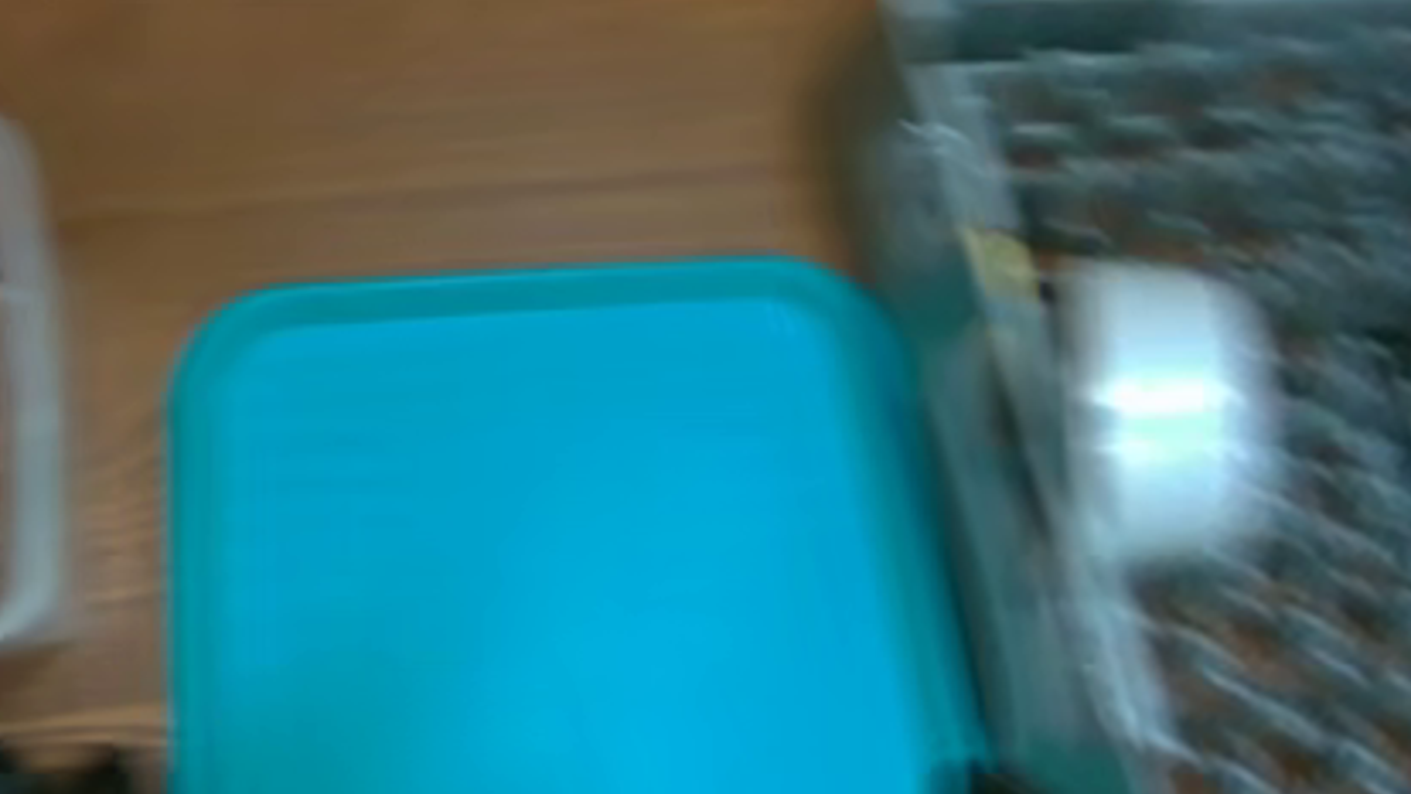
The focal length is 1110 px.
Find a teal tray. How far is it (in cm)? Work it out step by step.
Location: (584, 741)
Edge pixels: (172, 638), (956, 638)
Size in the image = 956 − 172 = 784 px
Real size ≈ 31.0 cm
Distance from the camera = focal length × real size / size in the image = 1110 × 31.0 / 784 = 43.9 cm
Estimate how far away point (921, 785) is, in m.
0.441
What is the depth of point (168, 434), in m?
0.447
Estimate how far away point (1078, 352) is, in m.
0.384
